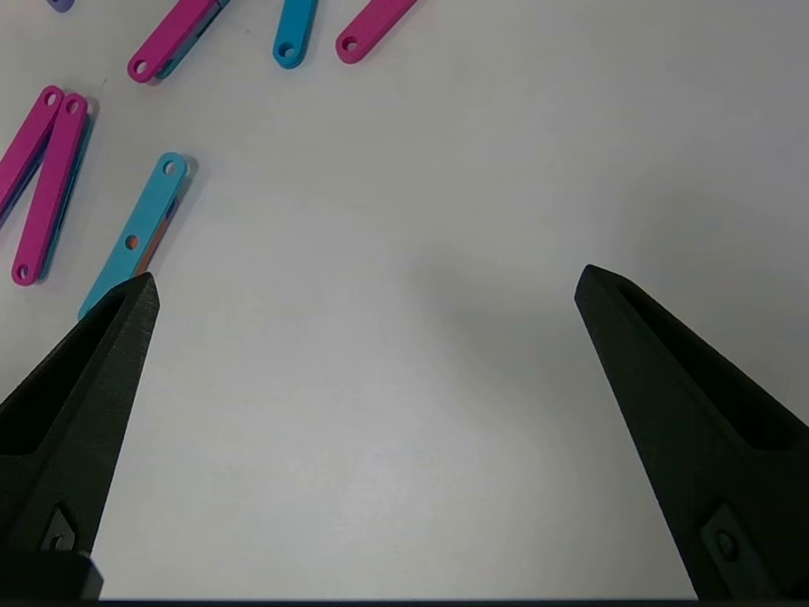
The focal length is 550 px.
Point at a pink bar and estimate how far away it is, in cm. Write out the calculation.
Position in the image: (68, 129)
Endpoints: (23, 285), (78, 94)
Size in the image = √((78 − 23)² + (285 − 94)²) = 199 px
Real size ≈ 12.9 cm
Depth = focal length × real size / size in the image = 550 × 12.9 / 199 = 35.7 cm
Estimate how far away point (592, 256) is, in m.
0.26
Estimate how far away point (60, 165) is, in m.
0.35
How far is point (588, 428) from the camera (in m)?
0.25
